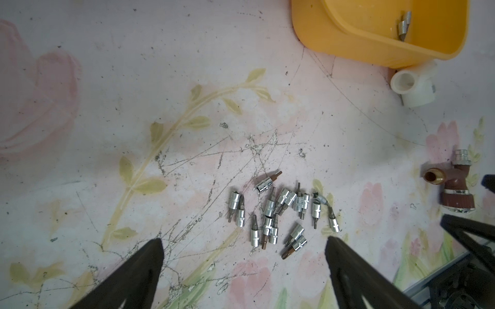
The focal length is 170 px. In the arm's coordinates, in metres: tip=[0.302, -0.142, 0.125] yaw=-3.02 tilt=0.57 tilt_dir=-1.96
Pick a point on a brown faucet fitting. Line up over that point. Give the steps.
Brown faucet fitting: at (444, 176)
Going straight down, the gripper lands at: (216, 200)
Offset right in the image ≈ 0.380 m
Offset up in the image ≈ 0.014 m
Image right, in the arm's axes = (cos(yaw), sin(yaw)) = (cos(-3.02), sin(-3.02)) = (-0.993, -0.121)
Image up, in the arm's axes = (-sin(yaw), cos(yaw)) = (0.121, -0.993)
Move = offset right × image right + offset up × image up = 0.380 × (-0.993, -0.121) + 0.014 × (0.121, -0.993) = (-0.376, -0.060) m
Goal = tip + move = (0.302, -0.142) + (-0.376, -0.060) = (-0.074, -0.202) m
Length of the move = √((-0.376)² + (-0.060)²) = 0.381 m
Lined up before the move (within 0.02 m)? 0.381 ≥ 0.02, so no
